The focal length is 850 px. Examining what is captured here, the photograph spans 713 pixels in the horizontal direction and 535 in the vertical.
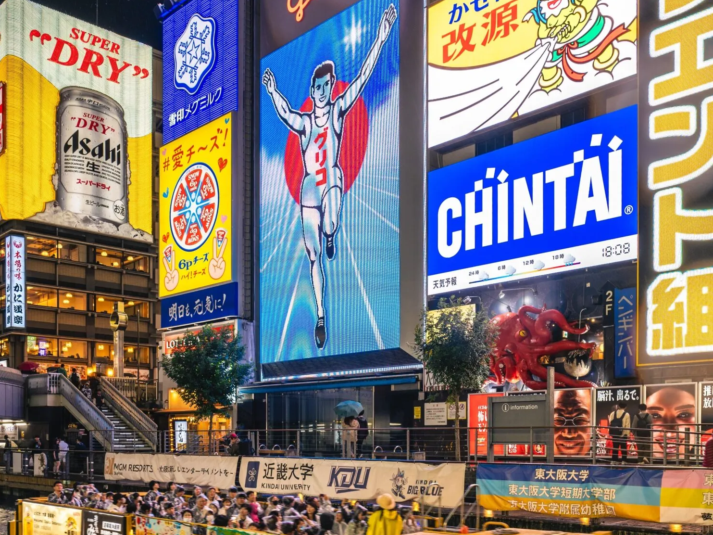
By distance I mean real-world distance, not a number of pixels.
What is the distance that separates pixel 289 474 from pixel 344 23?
3037 centimetres

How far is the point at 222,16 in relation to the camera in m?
60.0

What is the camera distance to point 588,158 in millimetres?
34787

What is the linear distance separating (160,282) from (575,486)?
46160 mm

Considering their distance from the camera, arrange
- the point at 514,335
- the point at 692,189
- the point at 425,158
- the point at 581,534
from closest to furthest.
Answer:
1. the point at 581,534
2. the point at 692,189
3. the point at 514,335
4. the point at 425,158

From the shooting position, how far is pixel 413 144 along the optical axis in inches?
1724

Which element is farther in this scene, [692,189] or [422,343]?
[422,343]

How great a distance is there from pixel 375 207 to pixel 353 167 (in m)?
3.12

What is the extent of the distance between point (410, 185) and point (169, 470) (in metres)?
19.0

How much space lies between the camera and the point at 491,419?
83.2 ft

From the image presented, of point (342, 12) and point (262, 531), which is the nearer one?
point (262, 531)

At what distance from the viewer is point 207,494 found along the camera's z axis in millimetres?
24493

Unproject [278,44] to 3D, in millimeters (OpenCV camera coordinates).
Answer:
(-4983, -14135, 54871)

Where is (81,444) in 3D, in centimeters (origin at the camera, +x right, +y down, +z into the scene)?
(-1629, 1046, 4934)

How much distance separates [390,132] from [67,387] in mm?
27423

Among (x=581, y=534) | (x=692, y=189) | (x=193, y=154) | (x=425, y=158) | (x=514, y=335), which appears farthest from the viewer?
(x=193, y=154)

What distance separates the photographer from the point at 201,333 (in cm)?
5004

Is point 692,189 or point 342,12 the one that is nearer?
point 692,189

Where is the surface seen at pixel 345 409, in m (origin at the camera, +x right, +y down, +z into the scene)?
(-0.62, 8.25, 48.77)

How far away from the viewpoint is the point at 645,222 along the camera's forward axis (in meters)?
31.8

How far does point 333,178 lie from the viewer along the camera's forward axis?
48.5 m

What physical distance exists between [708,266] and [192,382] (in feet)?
96.8

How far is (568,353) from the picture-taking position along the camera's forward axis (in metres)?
34.3
